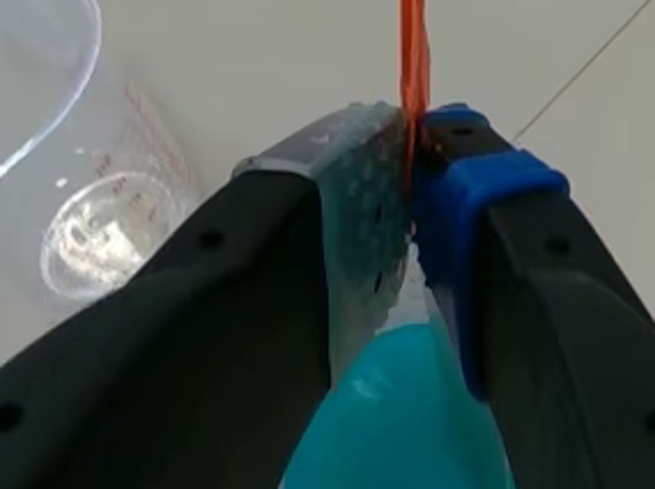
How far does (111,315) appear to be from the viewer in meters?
0.082

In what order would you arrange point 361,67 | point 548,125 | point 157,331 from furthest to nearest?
point 361,67
point 548,125
point 157,331

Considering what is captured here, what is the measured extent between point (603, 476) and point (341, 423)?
204mm

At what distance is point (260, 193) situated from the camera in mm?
102

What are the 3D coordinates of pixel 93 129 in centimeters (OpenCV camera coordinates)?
(-6.7, -3.4, 27.4)

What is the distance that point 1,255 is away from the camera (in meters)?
0.288

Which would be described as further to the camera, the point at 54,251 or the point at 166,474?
the point at 54,251

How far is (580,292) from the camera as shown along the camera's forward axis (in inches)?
3.20

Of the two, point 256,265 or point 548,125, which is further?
point 548,125

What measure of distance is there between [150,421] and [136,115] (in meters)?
0.230

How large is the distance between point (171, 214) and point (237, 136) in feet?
0.160

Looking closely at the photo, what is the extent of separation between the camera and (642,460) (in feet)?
0.206

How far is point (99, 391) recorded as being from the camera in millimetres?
74

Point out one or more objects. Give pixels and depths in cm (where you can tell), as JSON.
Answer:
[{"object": "orange handle", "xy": [414, 53]}, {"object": "blue solution", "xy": [405, 458], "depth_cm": 25.7}]

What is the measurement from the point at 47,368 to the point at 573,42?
0.294m

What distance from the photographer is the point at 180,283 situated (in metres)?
0.087

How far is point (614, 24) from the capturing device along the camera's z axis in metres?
0.330

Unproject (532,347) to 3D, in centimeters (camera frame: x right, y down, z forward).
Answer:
(1.9, 1.0, 8.4)
